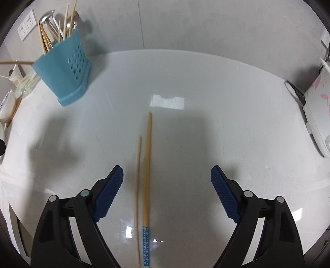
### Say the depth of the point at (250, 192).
~0.068 meters

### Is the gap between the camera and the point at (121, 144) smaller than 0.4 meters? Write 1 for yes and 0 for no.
1

